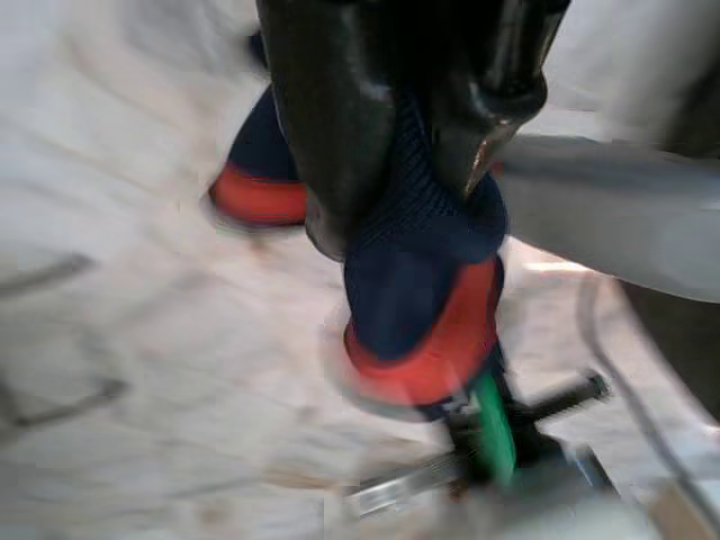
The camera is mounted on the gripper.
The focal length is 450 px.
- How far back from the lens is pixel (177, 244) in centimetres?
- Approx. 93.9 cm
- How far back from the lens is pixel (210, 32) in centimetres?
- Approx. 71.8 cm
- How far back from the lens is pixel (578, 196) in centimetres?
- Approx. 28.4 cm
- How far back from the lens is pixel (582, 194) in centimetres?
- Approx. 28.1 cm
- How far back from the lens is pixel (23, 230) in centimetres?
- Approx. 88.4 cm
